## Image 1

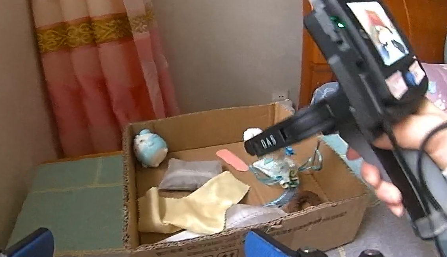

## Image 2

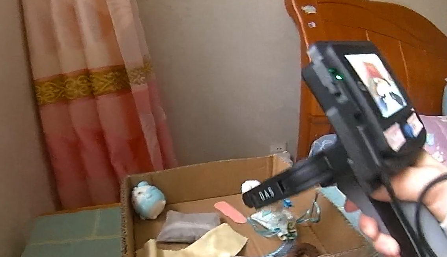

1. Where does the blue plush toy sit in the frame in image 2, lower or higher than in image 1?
Lower.
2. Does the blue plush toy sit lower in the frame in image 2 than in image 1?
Yes.
